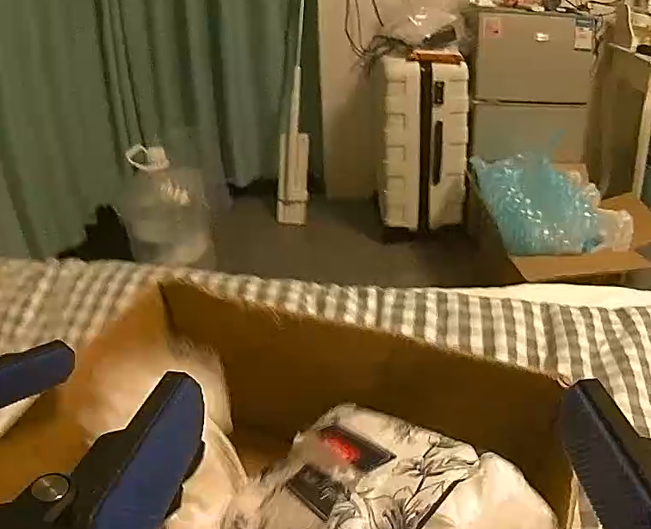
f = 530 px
How much extra distance from the camera does the surface at <235, 13> have compared with the surface at <244, 513>? Tell me briefly. Roughly 1.68 m farther from the camera.
How much extra distance from the camera does the surface at <295, 164> have compared with the surface at <476, 247>? Tell me briefly. Roughly 0.31 m farther from the camera.
How much extra distance from the camera does the surface at <471, 55> have compared with the surface at <467, 309>? Tell me briefly. Roughly 1.10 m farther from the camera.
Range to the surface at <124, 65>? Tell me briefly. Roughly 1.96 m from the viewpoint.
